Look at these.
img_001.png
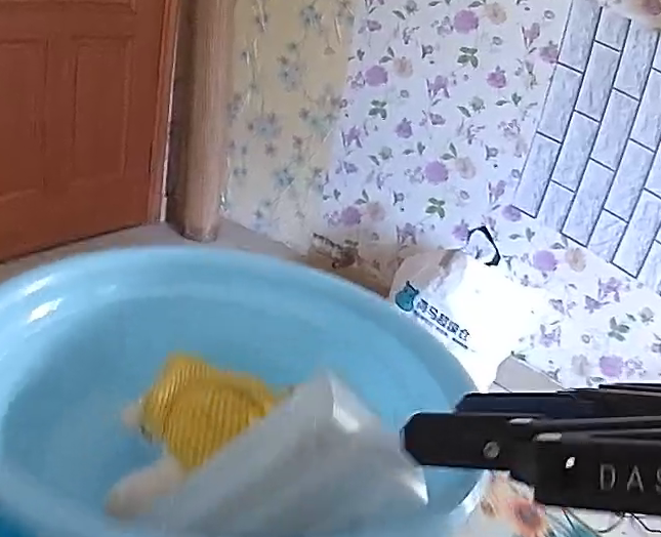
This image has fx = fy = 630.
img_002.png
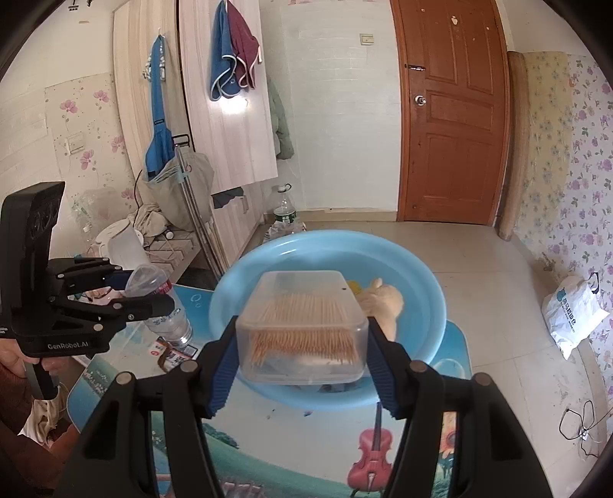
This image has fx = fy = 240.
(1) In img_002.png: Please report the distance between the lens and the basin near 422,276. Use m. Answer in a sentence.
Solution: The distance from the camera to the basin near 422,276 is 0.25 meters.
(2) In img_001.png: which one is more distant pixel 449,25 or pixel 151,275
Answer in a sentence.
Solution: Comparing pixel 151,275 and pixel 449,25, the more distant object is pixel 449,25.
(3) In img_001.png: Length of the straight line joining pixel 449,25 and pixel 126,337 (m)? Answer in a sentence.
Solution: Taking depth into account, pixel 449,25 and pixel 126,337 are 1.48 meters apart.
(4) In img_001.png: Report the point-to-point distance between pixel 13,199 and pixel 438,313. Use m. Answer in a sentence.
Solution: The actual distance between pixel 13,199 and pixel 438,313 is close to 1.18 meters.
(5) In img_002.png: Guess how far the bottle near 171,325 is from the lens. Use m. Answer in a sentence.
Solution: Along the camera's viewing axis, the bottle near 171,325 is 0.16 meters out.
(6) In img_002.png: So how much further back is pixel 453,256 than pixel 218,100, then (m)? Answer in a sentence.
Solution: Along the optical axis, pixel 453,256 lies beyond pixel 218,100 by 0.51 meters.
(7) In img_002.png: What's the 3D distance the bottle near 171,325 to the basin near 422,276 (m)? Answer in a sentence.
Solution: Taking depth into account, the bottle near 171,325 and the basin near 422,276 are 0.26 meters apart.
